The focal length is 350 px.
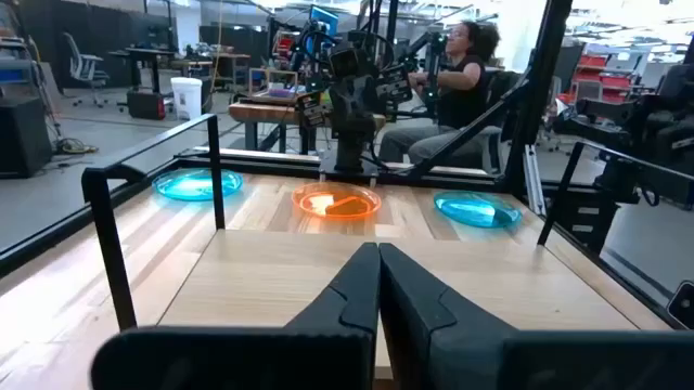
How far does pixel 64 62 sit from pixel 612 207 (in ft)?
20.029

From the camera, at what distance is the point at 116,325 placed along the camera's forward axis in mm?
324

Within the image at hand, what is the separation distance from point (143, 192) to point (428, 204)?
1.749 ft

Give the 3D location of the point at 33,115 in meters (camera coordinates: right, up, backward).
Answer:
(-2.743, 0.716, -3.014)

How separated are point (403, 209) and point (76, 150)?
415.9 cm

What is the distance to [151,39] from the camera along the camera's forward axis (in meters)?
4.679

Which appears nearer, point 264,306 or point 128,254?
point 264,306

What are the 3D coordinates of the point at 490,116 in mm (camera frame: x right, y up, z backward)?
(297, 171, -736)

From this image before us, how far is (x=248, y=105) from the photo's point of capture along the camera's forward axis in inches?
73.22

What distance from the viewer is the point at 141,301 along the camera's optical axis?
35.7 cm

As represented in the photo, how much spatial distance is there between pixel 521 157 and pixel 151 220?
0.732m

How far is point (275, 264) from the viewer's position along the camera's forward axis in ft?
1.163

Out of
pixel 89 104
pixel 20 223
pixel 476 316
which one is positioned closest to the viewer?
pixel 476 316

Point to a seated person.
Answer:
(461, 75)

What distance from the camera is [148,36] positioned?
4664mm

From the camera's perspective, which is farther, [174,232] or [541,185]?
[541,185]

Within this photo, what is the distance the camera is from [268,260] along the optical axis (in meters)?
0.362

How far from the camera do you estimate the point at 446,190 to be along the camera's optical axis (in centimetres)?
78.5
